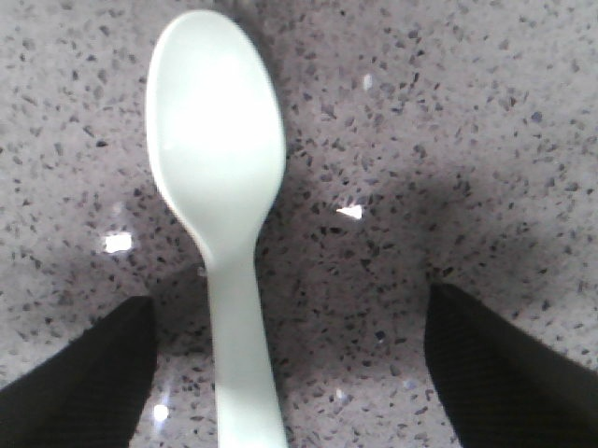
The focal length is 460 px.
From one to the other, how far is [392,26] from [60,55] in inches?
3.27

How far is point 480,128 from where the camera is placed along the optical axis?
0.403 feet

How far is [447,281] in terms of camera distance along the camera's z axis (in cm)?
13.0

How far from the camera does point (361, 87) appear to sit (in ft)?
0.393

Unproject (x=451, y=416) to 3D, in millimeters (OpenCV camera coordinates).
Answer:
(38, 50, 109)

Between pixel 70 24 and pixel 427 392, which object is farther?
pixel 427 392

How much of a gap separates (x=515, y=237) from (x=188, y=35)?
0.328 ft

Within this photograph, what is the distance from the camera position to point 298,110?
12.0cm

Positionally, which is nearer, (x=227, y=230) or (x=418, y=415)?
(x=227, y=230)

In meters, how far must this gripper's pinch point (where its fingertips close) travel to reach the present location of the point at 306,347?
0.015

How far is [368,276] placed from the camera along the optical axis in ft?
0.422

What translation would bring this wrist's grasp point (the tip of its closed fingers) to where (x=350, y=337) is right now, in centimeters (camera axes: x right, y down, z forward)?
(1.7, 0.8, 1.1)

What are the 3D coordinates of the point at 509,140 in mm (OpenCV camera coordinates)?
(59, -17, 124)

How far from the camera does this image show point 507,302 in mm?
132

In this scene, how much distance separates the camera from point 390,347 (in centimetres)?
13.2

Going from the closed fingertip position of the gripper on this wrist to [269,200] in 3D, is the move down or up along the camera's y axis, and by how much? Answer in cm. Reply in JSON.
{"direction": "up", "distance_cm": 3.1}

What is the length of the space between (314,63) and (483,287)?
7.7 centimetres

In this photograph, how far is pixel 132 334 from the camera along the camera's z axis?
104 millimetres

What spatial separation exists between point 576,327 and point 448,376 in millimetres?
52

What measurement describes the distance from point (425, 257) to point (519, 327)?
35 millimetres

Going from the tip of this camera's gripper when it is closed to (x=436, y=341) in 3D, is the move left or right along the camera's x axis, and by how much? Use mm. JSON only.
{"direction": "right", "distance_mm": 37}

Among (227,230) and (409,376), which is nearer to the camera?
(227,230)

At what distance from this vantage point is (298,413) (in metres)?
0.134

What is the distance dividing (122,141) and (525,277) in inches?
4.54

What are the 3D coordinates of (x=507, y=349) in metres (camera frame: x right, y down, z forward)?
(0.041, 0.027, 0.087)
